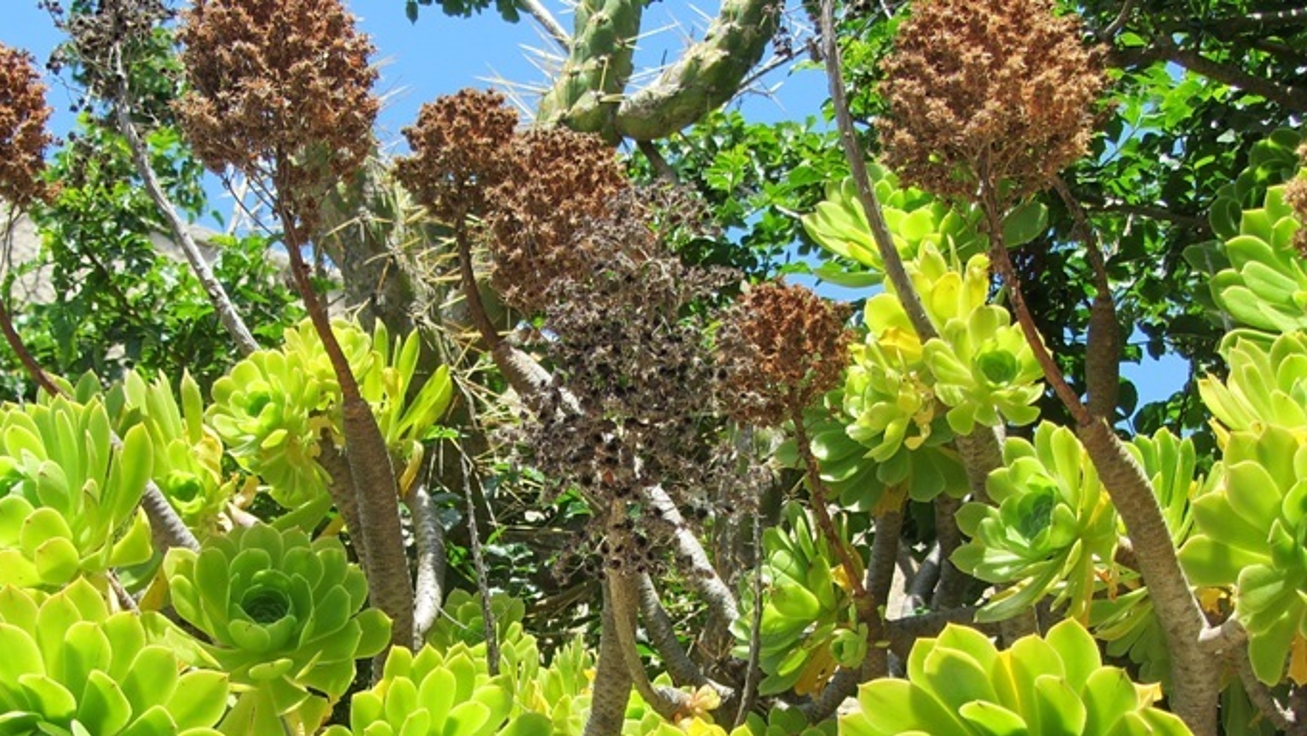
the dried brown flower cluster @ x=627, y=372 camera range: 1.169 m
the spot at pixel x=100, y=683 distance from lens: 1.116 m
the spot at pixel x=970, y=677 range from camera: 1.109 m
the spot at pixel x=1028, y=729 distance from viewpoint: 1.104 m
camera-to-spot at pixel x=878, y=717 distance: 1.127 m
